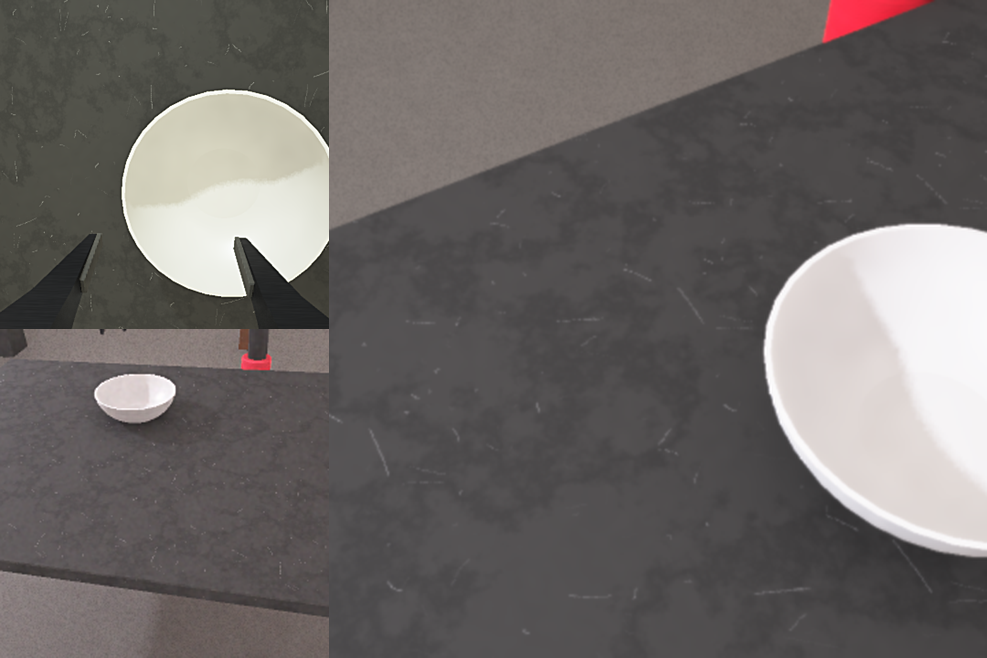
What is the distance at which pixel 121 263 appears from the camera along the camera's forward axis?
0.372 m

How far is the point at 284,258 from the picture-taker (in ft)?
0.952

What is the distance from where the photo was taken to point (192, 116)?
0.292 m

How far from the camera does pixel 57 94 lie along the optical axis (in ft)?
1.139

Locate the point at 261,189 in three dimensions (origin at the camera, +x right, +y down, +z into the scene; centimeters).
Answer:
(10.7, 2.8, 32.1)

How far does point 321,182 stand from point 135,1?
0.263 m

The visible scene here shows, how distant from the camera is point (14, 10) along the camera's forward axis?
338mm

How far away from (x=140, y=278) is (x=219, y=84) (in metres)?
0.253

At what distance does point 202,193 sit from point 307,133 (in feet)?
0.419

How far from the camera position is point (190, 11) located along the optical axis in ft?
1.004

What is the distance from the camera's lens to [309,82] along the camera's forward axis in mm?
298

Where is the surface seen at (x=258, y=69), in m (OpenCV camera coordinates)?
(0.098, -0.100, 0.304)

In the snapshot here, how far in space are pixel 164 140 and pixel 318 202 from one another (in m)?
0.161

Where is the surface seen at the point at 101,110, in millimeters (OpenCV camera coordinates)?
(-72, -62, 341)

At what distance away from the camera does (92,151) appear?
0.352 m

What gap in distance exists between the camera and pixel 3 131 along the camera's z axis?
367 millimetres
